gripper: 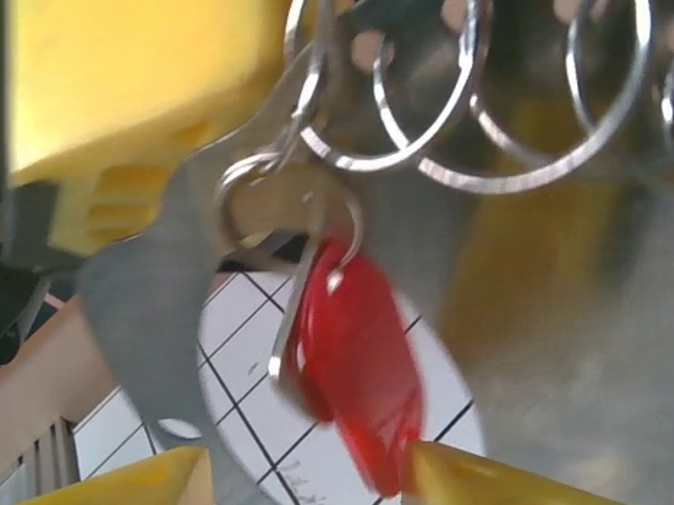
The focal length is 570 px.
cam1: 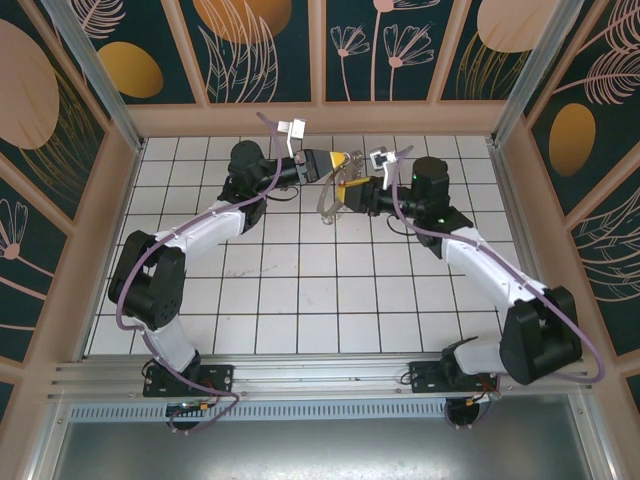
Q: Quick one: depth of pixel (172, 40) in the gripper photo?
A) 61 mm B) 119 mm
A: A) 61 mm
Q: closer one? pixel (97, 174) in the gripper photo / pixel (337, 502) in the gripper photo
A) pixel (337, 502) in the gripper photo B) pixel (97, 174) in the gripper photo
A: B) pixel (97, 174) in the gripper photo
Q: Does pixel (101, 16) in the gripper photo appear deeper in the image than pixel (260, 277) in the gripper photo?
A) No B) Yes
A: A) No
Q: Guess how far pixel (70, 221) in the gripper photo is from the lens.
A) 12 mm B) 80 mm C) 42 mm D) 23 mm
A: B) 80 mm
